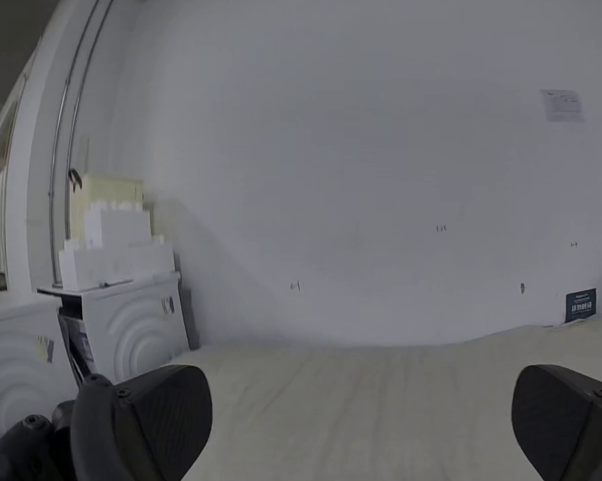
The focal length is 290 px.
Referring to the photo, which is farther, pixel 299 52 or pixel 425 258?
pixel 299 52

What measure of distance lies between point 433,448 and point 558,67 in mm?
1592

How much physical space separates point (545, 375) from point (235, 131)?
58.65 inches

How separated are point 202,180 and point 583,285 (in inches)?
75.32

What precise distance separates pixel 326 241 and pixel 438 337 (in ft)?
2.069

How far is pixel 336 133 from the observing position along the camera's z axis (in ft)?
3.846

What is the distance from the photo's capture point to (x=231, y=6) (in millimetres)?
1384

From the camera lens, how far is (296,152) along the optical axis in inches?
48.97

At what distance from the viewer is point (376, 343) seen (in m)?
1.141

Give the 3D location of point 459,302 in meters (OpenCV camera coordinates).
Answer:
(0.631, 0.264, 1.012)

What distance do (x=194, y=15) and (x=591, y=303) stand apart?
285.5 cm

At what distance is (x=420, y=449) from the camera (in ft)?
1.499

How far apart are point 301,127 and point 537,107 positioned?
42.71 inches

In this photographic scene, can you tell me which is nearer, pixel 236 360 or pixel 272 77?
pixel 236 360

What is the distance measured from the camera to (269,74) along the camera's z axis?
1.286m

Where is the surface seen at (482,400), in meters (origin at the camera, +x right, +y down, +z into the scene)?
(0.440, 0.425, 0.549)

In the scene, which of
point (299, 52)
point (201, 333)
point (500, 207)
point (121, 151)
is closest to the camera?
point (500, 207)

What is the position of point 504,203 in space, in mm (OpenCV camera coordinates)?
(808, -147, 932)

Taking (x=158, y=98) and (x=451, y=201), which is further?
(x=158, y=98)

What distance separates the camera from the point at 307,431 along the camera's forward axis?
595 mm

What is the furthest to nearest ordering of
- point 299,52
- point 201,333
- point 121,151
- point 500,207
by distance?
point 121,151 > point 201,333 > point 299,52 > point 500,207

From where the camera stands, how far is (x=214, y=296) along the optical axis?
144.0cm

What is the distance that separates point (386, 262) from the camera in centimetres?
111.8
